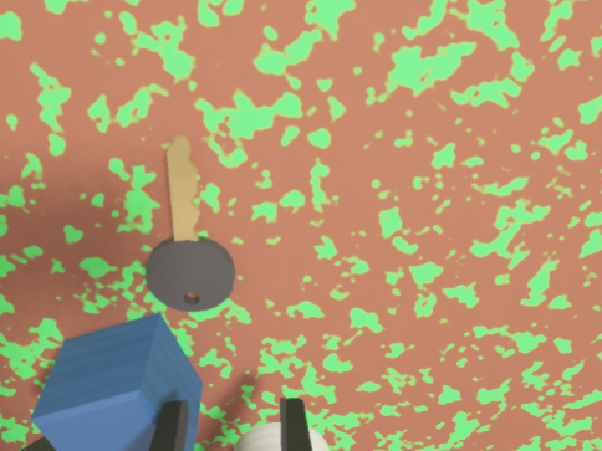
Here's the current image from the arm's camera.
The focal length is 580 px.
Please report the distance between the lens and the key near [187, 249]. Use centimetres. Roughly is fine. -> about 14 cm
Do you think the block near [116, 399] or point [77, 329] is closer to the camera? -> the block near [116, 399]
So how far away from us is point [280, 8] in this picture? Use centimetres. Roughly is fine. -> about 11 cm
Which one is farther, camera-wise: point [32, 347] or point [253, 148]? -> point [32, 347]
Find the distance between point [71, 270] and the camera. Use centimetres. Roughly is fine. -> about 15 cm
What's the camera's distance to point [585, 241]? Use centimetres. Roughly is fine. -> about 15 cm
